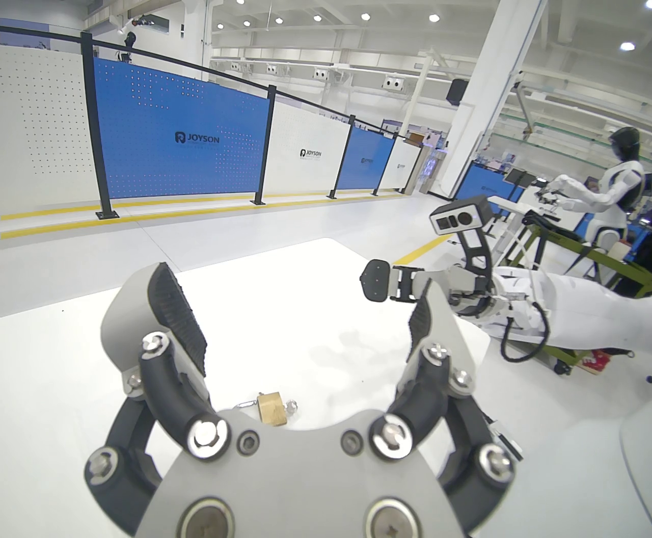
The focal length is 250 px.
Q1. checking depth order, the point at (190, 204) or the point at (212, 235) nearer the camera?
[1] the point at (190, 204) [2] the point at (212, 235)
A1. [2] the point at (212, 235)

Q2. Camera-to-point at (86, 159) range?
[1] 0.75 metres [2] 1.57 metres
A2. [2] 1.57 metres

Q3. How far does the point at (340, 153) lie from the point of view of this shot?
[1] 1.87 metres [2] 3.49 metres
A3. [2] 3.49 metres

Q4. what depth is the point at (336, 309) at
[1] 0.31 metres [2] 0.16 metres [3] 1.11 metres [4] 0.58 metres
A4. [4] 0.58 metres

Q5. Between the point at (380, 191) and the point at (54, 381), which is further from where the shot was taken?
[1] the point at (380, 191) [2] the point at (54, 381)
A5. [1] the point at (380, 191)

